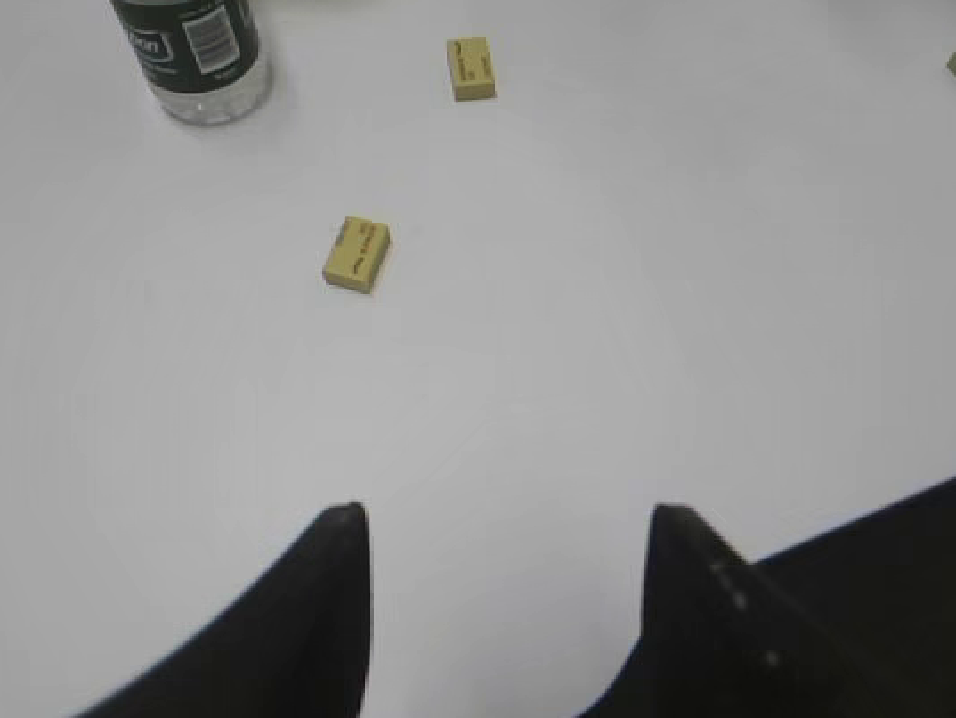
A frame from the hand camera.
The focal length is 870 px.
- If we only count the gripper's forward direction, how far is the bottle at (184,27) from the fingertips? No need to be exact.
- 0.31 meters forward.
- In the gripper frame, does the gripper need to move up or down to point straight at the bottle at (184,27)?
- Shift up.
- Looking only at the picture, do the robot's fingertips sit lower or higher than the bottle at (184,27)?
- In the picture, the robot's fingertips appear lower than the bottle at (184,27).
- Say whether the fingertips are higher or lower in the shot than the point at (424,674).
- The fingertips are higher in the shot.
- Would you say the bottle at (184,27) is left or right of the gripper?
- Left, I think.
